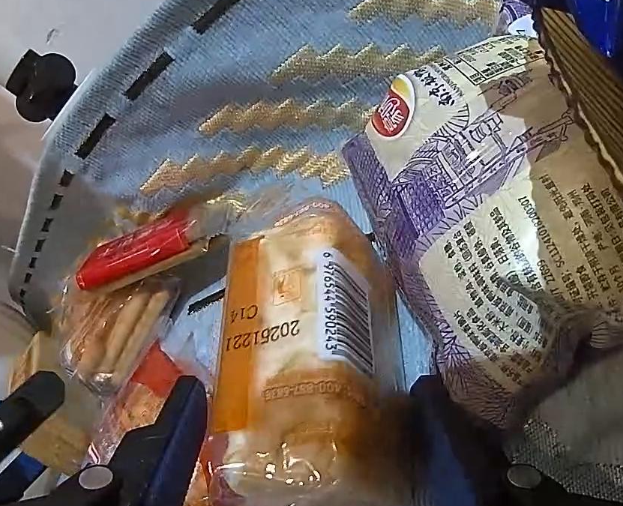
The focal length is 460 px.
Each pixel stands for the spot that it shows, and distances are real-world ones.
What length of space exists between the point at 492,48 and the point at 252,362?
0.104 meters

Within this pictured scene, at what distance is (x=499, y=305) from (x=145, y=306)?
0.152m

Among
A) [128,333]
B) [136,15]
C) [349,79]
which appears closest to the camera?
[349,79]

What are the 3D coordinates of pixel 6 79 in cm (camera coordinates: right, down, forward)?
(-14.1, -8.3, 16.9)

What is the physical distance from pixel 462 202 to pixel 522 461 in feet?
0.208

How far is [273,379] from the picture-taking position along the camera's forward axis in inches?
3.82

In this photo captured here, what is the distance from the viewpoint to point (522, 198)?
0.086 meters

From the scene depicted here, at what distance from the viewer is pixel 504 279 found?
3.30 inches

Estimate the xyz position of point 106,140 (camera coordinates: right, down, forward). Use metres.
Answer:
(-0.089, -0.050, 0.183)

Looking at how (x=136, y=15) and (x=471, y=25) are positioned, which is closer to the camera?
(x=471, y=25)

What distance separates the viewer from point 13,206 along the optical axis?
1.145 ft

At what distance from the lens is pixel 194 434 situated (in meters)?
0.093

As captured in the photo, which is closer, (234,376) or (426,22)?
(234,376)

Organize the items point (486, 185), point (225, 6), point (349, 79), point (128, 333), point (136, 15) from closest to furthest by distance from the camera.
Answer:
point (486, 185) → point (225, 6) → point (349, 79) → point (128, 333) → point (136, 15)

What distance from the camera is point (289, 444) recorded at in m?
0.090

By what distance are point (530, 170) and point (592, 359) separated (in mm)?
49

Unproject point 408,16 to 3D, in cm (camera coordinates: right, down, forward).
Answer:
(3.6, -8.9, 15.4)

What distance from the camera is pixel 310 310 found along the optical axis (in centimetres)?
10.5

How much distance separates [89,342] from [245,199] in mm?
99

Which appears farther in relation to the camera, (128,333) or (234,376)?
(128,333)

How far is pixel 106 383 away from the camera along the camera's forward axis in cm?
20.3

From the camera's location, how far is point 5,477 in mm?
205

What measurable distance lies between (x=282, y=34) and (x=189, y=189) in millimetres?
82
